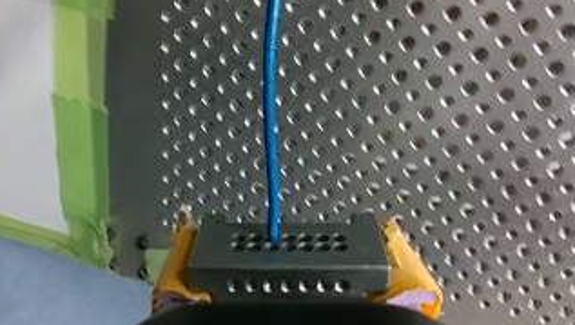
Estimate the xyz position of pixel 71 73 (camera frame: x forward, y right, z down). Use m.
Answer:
(0.386, -0.153, -0.063)

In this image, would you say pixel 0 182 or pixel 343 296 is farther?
pixel 0 182

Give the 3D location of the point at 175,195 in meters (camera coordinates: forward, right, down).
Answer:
(0.411, -0.085, 0.025)

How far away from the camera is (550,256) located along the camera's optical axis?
0.355 meters

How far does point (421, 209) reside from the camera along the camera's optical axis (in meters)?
0.363

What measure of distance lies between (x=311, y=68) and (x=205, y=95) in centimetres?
7.7

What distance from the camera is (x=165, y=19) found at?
352 millimetres

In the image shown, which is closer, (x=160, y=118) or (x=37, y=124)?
(x=160, y=118)

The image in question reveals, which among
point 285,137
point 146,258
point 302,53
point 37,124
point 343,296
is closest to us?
point 343,296

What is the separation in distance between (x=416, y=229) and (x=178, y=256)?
0.275m

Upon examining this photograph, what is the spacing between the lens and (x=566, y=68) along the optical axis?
0.301m

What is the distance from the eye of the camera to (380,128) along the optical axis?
0.345 metres

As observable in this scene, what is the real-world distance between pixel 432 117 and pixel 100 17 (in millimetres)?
224

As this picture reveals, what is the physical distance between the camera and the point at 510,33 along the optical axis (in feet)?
0.987

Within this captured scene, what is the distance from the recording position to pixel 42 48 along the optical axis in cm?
38.6

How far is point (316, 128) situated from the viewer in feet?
1.168

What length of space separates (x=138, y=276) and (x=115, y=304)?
0.065 m
